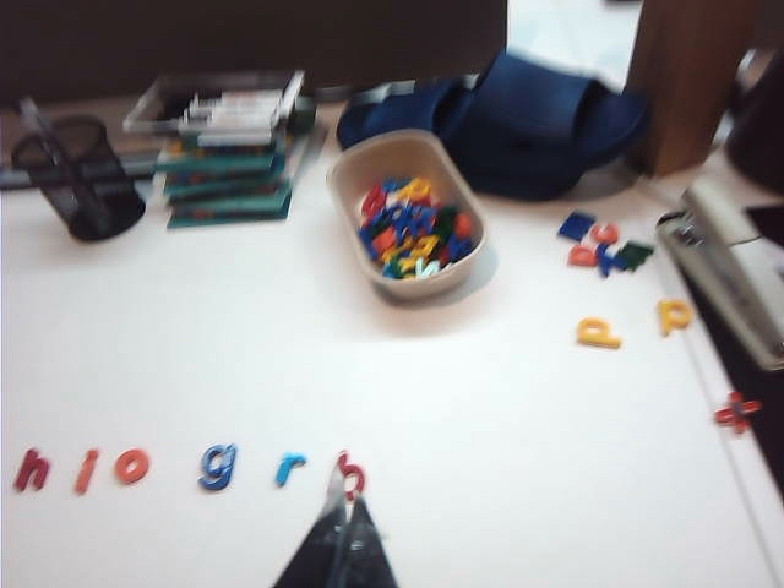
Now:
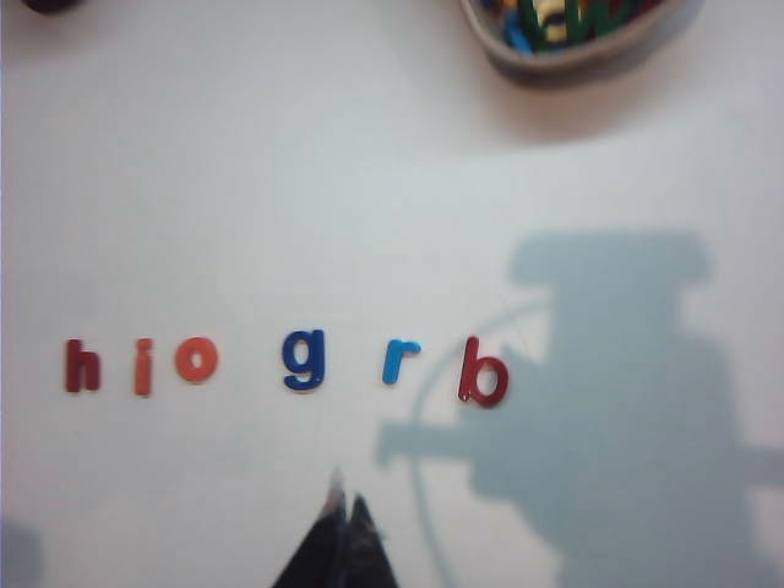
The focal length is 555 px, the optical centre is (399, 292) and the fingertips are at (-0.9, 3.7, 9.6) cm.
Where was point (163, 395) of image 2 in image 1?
[99, 493]
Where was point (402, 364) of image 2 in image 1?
[291, 472]
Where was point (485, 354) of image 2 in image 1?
[351, 462]
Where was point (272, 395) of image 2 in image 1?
[190, 493]
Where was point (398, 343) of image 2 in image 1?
[290, 457]
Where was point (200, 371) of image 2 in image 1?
[133, 475]
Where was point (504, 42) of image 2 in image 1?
[378, 274]
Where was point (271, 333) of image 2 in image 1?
[194, 448]
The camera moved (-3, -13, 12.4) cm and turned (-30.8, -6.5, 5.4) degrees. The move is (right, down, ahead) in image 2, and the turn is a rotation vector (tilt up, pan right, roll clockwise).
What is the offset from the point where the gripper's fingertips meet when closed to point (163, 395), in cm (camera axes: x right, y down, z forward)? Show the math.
Match in image 1: (99, 493)
Lens distortion: small
With the camera's turn undone = (99, 493) rotated by (30.8, 6.5, -5.4) degrees = (194, 205)
Shift in y = 205 - 395 = -190 px
Pixels from centre = 205 - 292 = -87 px
Depth = (focal length * move down - pixels from centre * move ahead) / shift = (555 * (-13) - (-87) * 12.4) / (-190) = (-7215 - (-1078.8)) / (-190) = -6136.2 / (-190) = 32.3 cm
Right of the camera ~ -13.6 cm
Down from the camera ~ 5.9 cm
Offset = (right, down, depth) - fingertips = (-13.6, 5.9, 32.3) - (-0.9, 3.7, 9.6) = (-12.7, 2.2, 22.7) cm
Between the fingers? no
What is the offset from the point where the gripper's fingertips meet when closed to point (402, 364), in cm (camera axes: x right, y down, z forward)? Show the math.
Match in image 1: (291, 472)
Lens distortion: small
With the camera's turn undone = (291, 472) rotated by (30.8, 6.5, -5.4) degrees = (361, 171)
Shift in y = 171 - 364 = -193 px
Pixels from centre = 171 - 292 = -121 px
Depth = (focal length * move down - pixels from centre * move ahead) / shift = (555 * (-13) - (-121) * 12.4) / (-193) = (-7215 - (-1500.4)) / (-193) = -5714.6 / (-193) = 29.6 cm
Right of the camera = (x - centre x) * depth / focal length = (402 - 399) * 29.6 / 555 = 0.2 cm
Down from the camera = (y - centre y) * depth / focal length = (364 - 292) * 29.6 / 555 = 3.8 cm
Offset = (right, down, depth) - fingertips = (0.2, 3.8, 29.6) - (-0.9, 3.7, 9.6) = (1.1, 0.1, 20.0) cm
Between the fingers? no
